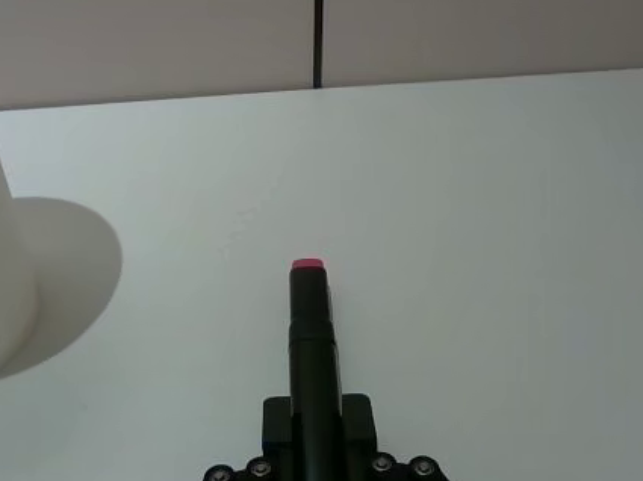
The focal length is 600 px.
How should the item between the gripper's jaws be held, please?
Firmly but gently, around its body

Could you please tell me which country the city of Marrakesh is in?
Marrakesh is in Morocco.

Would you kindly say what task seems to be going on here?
The gripper seems to be picking up or moving a dark, pen-like object over a white surface.

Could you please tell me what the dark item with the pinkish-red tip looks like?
A marker or thick pen

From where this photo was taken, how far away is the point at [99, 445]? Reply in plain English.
Its depth is about 19.8 cm.

